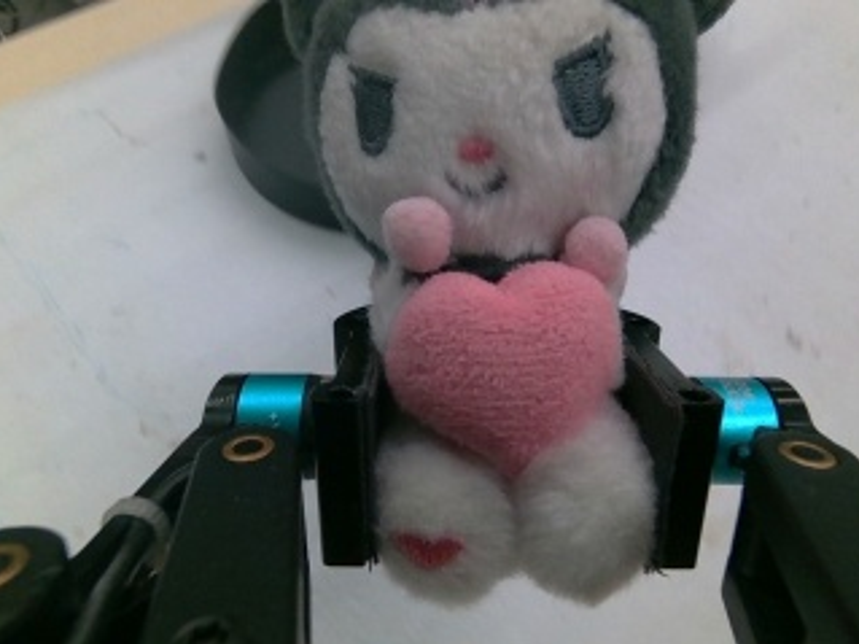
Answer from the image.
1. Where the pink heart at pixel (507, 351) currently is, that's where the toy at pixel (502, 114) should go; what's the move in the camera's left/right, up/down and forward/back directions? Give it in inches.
right by 0.0 inches, down by 1.2 inches and back by 0.1 inches
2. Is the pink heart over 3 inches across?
no
